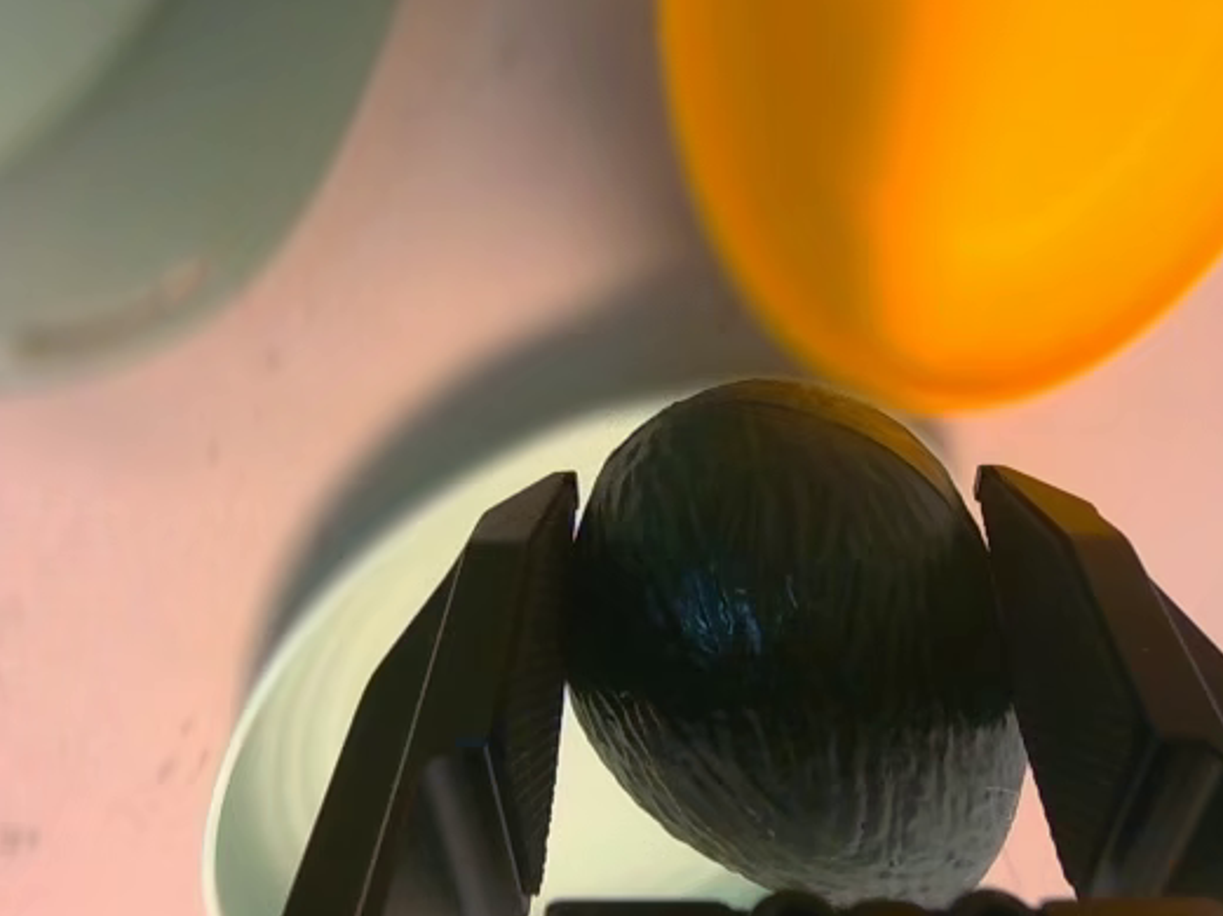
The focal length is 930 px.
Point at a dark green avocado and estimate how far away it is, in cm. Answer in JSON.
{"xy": [789, 679], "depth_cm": 10.1}
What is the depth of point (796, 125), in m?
0.19
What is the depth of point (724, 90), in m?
0.17
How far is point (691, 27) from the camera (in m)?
0.17
